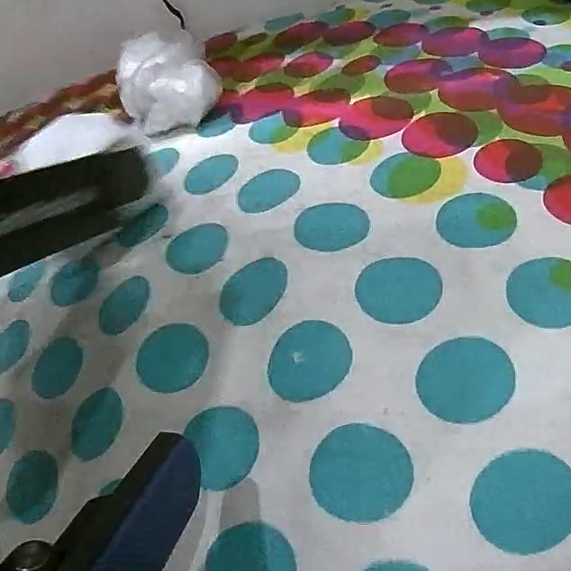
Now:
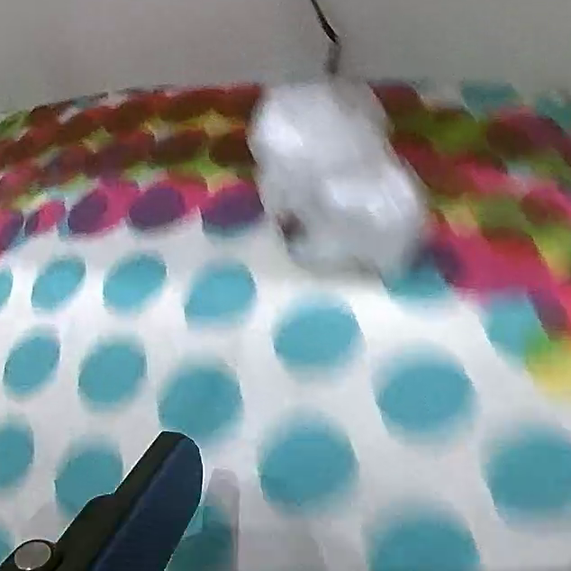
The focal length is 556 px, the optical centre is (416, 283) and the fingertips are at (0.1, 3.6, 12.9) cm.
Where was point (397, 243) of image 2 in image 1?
[202, 107]
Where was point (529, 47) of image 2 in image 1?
out of view
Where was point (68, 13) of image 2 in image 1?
[5, 46]
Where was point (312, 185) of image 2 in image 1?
[146, 88]
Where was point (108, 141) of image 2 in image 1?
[42, 120]
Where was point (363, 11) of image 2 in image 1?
out of view
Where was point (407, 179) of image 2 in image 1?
[206, 70]
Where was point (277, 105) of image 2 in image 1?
[127, 53]
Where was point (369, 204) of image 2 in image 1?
[179, 87]
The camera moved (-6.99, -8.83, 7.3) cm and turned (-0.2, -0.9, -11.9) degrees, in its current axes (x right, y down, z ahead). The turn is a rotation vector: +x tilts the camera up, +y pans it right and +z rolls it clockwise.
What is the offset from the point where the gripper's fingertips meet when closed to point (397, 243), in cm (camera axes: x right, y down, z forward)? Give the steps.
In image 1: (202, 107)
Lens distortion: too large to triangulate
Estimated depth: about 15.4 cm
Right of the camera = (x - centre x) * depth / focal length = (397 - 416) * 15.4 / 556 = -0.5 cm
Down from the camera = (y - centre y) * depth / focal length = (243 - 283) * 15.4 / 556 = -1.1 cm
Offset = (right, down, depth) - fingertips = (-0.5, -1.1, 15.4) - (0.1, 3.6, 12.9) = (-0.6, -4.7, 2.5) cm
Between the fingers? no
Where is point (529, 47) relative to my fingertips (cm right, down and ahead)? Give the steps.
In image 1: out of view, so can't triangulate
Estimated depth: about 21.6 cm
Right of the camera: about 4.8 cm
Down from the camera: about -9.9 cm
Offset = (right, down, depth) - fingertips = (4.8, -9.9, 21.6) - (0.1, 3.6, 12.9) = (4.7, -13.5, 8.7) cm
Between the fingers? no
